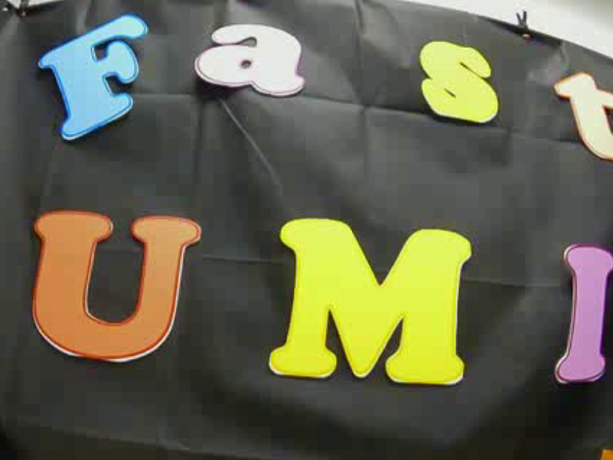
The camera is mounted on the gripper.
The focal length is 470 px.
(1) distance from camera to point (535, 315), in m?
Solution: 0.713 meters.
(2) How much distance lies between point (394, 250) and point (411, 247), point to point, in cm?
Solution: 2.8 centimeters.
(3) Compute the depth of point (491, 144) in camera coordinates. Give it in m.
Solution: 0.816 meters.
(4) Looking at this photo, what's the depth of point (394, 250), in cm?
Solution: 70.5 centimeters.
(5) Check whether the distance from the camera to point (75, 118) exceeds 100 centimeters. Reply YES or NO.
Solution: NO.
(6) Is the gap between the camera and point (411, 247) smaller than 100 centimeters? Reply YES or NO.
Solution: YES.
